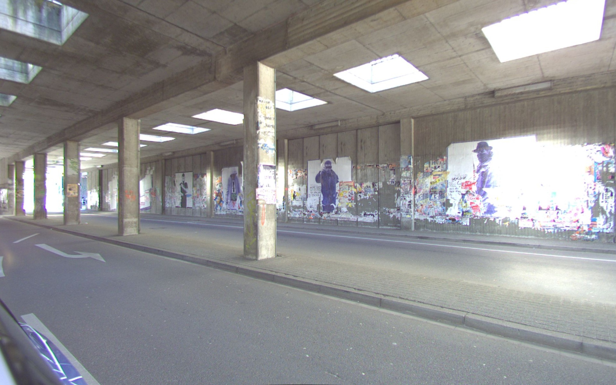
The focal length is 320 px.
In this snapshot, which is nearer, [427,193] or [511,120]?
[511,120]

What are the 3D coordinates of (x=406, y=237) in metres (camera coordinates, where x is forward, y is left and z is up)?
(11.83, -3.80, -1.65)

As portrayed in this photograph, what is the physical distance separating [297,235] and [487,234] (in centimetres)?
678

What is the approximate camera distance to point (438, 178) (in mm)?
12390

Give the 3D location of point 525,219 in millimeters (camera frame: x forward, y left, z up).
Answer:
(10566, -7342, -906)

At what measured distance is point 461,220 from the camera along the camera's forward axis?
38.7ft

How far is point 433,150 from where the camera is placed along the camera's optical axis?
12510 mm

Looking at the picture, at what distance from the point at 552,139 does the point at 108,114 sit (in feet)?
50.6

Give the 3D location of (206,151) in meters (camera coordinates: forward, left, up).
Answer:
(22.33, 6.72, 2.73)

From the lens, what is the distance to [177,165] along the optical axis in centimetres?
2549

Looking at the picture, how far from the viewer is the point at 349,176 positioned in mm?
15041

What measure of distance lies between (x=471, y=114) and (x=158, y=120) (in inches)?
506

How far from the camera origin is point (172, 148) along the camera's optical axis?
22675mm

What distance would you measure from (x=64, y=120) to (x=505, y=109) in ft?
58.2

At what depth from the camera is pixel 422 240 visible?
1100cm

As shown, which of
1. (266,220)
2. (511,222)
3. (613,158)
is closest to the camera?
(266,220)

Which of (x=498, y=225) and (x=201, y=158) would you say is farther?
(x=201, y=158)

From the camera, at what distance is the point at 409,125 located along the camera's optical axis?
1291 cm

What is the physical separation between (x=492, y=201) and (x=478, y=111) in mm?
3189

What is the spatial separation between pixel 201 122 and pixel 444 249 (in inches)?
452

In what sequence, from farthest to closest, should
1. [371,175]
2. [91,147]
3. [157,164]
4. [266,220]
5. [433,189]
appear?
[157,164] > [91,147] > [371,175] > [433,189] > [266,220]

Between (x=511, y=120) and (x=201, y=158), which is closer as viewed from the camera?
(x=511, y=120)

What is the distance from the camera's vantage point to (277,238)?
710 centimetres
